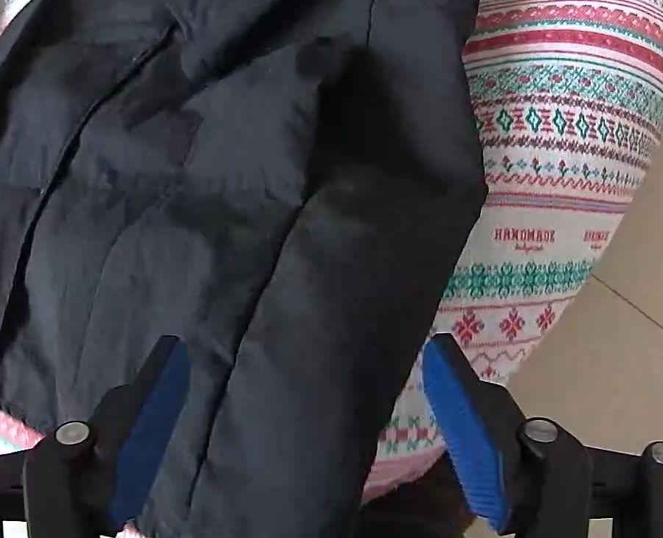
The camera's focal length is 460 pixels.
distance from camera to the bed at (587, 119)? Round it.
Depth: 24 cm.
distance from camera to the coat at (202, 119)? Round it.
Depth: 29 cm.
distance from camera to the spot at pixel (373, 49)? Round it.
Depth: 26 cm.
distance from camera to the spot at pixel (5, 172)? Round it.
Depth: 39 cm.
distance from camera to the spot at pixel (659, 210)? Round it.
Depth: 65 cm.
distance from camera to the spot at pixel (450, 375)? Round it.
Depth: 10 cm.
